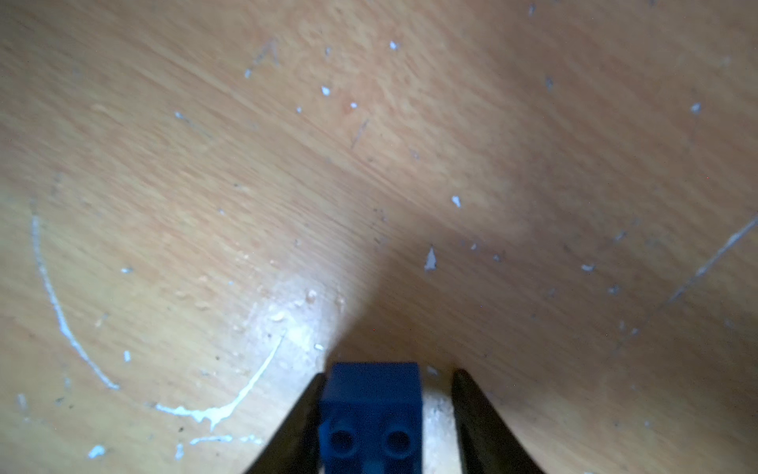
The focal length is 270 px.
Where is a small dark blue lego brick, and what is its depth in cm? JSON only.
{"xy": [369, 428], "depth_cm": 6.9}
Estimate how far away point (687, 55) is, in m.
0.08
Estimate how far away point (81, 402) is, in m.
0.10
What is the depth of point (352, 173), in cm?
8.8
